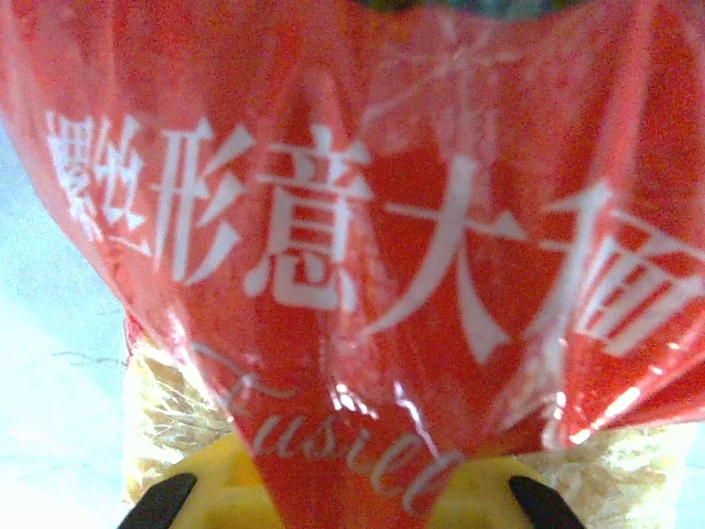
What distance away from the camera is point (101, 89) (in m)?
0.111

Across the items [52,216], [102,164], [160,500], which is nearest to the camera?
[160,500]

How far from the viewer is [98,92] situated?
11.1 cm

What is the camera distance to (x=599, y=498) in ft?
0.364

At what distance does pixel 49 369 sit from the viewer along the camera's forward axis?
142 millimetres

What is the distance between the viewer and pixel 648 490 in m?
0.111

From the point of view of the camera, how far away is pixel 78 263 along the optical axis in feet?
0.432

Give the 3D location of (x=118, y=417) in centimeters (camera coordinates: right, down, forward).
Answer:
(-7.5, 4.9, 14.0)

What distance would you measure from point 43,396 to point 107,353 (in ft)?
0.107

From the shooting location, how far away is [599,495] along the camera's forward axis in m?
0.111

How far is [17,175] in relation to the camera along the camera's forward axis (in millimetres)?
130

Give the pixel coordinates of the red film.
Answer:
[353, 220]

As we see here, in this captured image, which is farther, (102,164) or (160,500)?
(102,164)

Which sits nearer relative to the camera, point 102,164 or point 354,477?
point 354,477

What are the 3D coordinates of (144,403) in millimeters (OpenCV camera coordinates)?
(-54, 37, 115)

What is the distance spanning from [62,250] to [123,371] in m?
0.042
